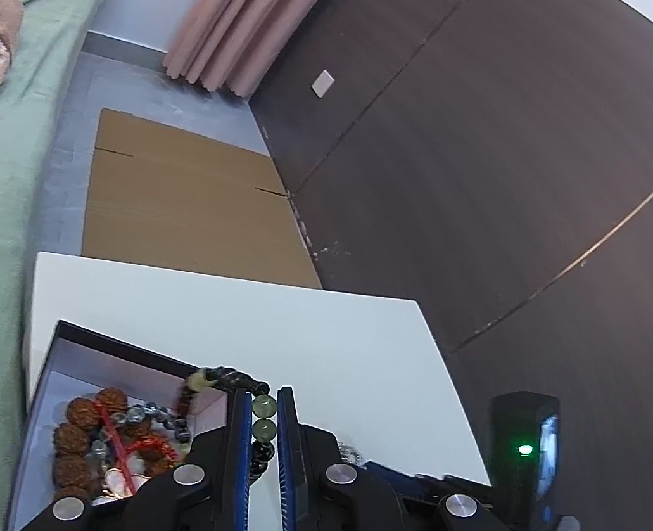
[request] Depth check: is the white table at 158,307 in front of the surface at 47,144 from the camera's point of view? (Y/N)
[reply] Y
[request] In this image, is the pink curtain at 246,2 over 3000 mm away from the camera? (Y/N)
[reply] N
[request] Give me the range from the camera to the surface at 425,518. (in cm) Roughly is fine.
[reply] 7 cm
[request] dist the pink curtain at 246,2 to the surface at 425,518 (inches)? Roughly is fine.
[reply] 64 in
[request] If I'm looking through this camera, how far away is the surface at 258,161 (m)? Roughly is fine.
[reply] 1.44 m
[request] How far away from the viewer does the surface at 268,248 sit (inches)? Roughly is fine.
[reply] 45 in
